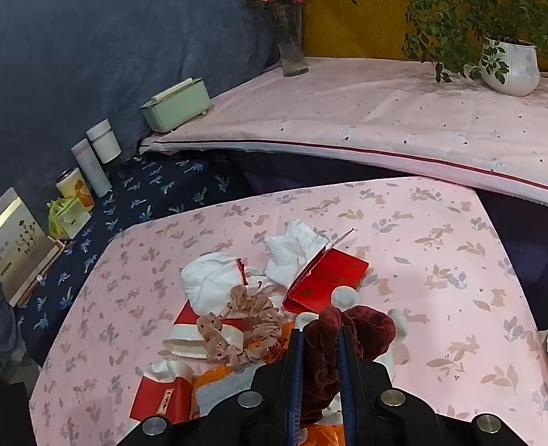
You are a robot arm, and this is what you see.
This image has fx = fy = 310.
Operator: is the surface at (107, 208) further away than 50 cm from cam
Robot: Yes
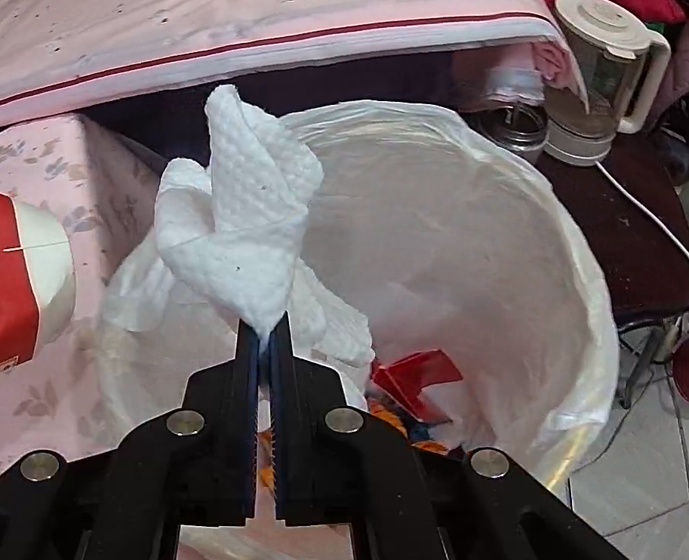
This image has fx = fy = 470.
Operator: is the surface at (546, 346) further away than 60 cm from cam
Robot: No
